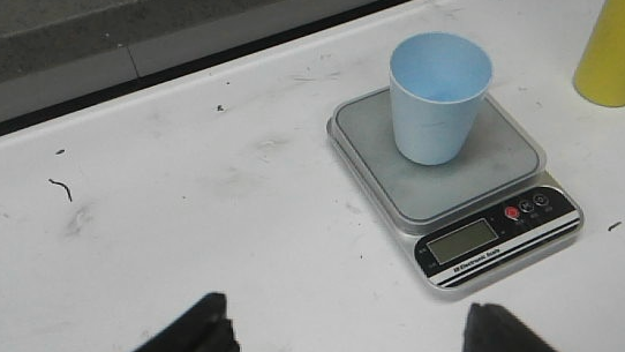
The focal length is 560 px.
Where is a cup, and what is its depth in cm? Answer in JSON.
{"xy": [439, 70], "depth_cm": 44.9}
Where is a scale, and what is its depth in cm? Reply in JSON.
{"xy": [472, 218], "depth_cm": 45.0}
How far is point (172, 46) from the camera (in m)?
0.553
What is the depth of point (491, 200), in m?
0.457
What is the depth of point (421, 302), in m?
0.431
